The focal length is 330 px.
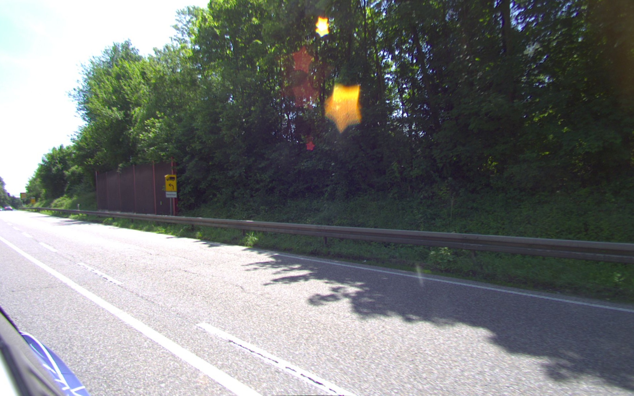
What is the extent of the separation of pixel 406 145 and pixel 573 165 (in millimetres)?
5025

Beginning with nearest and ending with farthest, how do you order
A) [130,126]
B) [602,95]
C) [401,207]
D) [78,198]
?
[602,95] < [401,207] < [130,126] < [78,198]

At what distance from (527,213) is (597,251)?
3492mm

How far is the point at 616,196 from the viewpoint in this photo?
8.30 metres

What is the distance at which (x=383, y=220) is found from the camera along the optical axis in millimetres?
10949

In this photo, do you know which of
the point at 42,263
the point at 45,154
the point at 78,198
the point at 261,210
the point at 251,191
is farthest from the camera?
the point at 45,154

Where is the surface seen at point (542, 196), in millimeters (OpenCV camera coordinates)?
(6555, -1, 9367)

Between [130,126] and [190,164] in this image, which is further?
[130,126]

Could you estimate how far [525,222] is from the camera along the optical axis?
8461 millimetres

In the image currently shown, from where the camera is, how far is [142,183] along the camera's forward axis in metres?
23.8

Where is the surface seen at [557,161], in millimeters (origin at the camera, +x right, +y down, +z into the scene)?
(6736, -947, 9031)

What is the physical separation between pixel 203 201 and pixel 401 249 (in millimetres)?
16043

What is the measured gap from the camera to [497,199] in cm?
1022

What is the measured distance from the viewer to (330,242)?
9.35 metres

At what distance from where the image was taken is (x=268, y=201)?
51.9 feet

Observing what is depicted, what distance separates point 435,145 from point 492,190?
2.46 meters

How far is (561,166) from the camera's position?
9.39m

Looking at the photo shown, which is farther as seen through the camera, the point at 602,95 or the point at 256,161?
the point at 256,161

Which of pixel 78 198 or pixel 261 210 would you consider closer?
pixel 261 210

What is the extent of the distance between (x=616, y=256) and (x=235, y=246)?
919cm

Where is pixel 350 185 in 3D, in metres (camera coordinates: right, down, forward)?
(1.62, -0.48, 14.06)

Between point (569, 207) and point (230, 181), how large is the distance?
52.5ft

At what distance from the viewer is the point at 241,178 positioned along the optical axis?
60.8 ft
